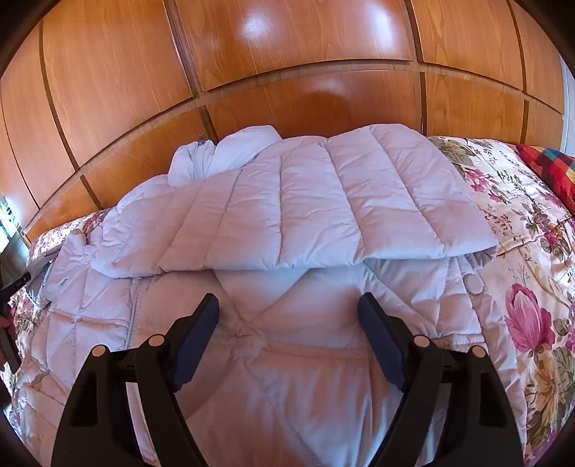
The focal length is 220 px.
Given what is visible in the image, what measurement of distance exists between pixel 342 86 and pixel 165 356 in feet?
1.307

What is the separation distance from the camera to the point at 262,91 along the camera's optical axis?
30.0 centimetres

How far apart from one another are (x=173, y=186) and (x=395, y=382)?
1.048 feet

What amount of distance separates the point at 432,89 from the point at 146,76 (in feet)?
1.719

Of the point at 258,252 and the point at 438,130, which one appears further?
the point at 438,130

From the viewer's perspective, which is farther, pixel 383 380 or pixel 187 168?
pixel 187 168

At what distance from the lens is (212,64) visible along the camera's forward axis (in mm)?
260

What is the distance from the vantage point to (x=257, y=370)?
0.295ft

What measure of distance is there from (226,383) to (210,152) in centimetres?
26.6

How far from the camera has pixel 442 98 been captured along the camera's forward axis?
28.3 centimetres

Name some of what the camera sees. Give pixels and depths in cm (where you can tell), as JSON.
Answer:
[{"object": "floral bedspread", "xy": [520, 251]}, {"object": "colourful checked cushion", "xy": [550, 168]}, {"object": "glossy wooden wardrobe", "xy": [287, 72], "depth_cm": 28.0}, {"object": "pale lilac quilted puffer jacket", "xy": [287, 223], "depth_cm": 14.3}]

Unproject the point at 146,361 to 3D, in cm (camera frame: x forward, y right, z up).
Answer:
(5.7, -5.0, -4.3)

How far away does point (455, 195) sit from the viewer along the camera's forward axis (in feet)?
0.416

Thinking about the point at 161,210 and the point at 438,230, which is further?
the point at 161,210

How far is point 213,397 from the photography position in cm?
8.2

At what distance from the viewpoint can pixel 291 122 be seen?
33.9cm

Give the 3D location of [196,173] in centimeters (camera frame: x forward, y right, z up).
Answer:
(26.1, -11.8, 8.6)

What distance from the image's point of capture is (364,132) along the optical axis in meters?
0.195
